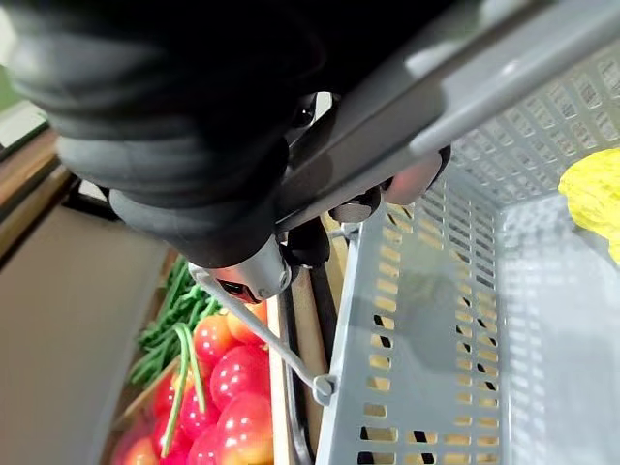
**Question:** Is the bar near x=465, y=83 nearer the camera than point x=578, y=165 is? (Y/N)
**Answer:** Y.

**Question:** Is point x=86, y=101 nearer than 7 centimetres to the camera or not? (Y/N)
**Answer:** Y.

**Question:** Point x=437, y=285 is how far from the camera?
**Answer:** 24.8 centimetres.

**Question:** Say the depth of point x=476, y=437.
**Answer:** 22.9 centimetres.

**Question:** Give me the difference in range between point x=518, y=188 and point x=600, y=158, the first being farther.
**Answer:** 8.6 centimetres.

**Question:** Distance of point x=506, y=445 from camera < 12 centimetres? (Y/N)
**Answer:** N.

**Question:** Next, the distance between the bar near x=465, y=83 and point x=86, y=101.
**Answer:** 5.7 centimetres.

